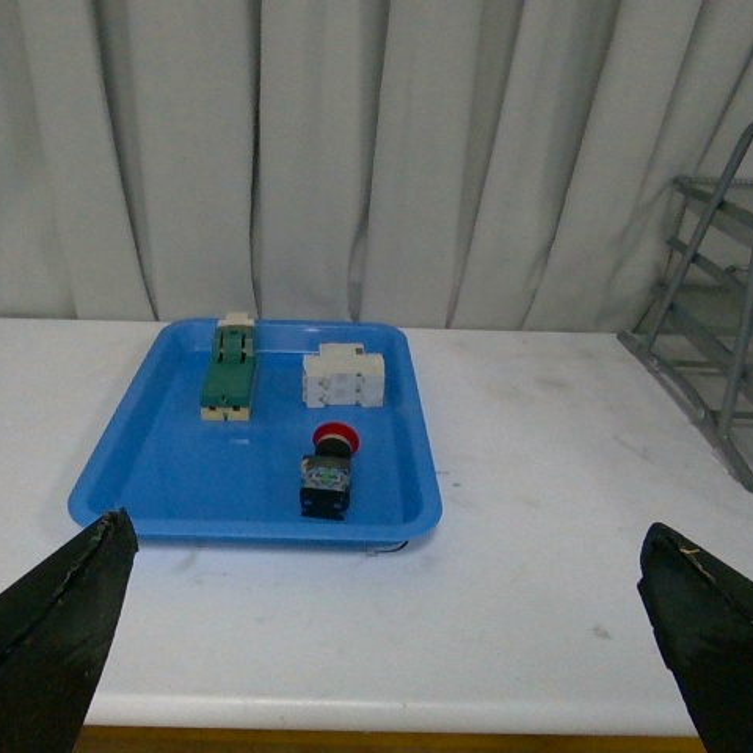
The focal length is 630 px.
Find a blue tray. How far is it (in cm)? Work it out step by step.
Pixel: (193, 479)
Edge pixels: (108, 425), (426, 437)
Span in pixels = √((426 - 108)² + (437 - 425)²) = 318 px
Real span ≈ 25.8 cm
Distance from the camera = focal length × real span / span in pixels = 630 × 25.8 / 318 = 51.1 cm
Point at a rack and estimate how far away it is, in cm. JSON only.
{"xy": [752, 212], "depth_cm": 52.7}
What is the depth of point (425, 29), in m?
0.55
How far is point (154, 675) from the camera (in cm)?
35.6
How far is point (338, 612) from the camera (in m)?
0.40
